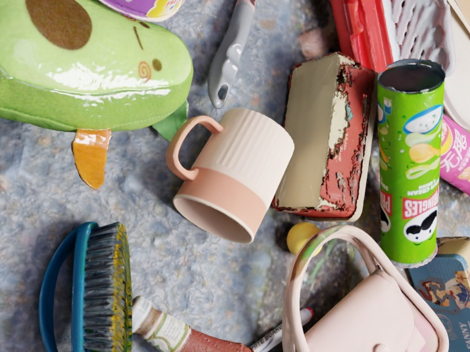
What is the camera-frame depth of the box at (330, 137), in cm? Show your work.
Opposite edges: (337, 53), (316, 221)
Actual size across the line of sight: about 18.0 cm
Size in pixels = sqrt((337 - 316)^2 + (221 - 53)^2) = 169 px
Focal length: about 600 px
Distance from the camera = focal length * actual size / size in pixels = 600 * 18.0 / 169 = 63.9 cm
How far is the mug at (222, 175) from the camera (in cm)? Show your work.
Opposite edges: (248, 109), (197, 226)
Actual size across the line of sight: about 12.2 cm
Size in pixels = sqrt((248 - 197)^2 + (226 - 109)^2) = 128 px
Distance from the camera = focal length * actual size / size in pixels = 600 * 12.2 / 128 = 57.2 cm
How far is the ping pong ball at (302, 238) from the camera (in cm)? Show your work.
Opposite edges: (314, 224), (289, 251)
Actual size across the line of sight: about 4.0 cm
Size in pixels = sqrt((314 - 289)^2 + (251 - 224)^2) = 37 px
Distance from the camera = focal length * actual size / size in pixels = 600 * 4.0 / 37 = 64.9 cm
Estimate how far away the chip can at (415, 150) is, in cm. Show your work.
Opposite edges: (409, 58), (409, 267)
Actual size across the line of sight: about 23.4 cm
Size in pixels = 267 - 58 = 209 px
Distance from the camera = focal length * actual size / size in pixels = 600 * 23.4 / 209 = 67.2 cm
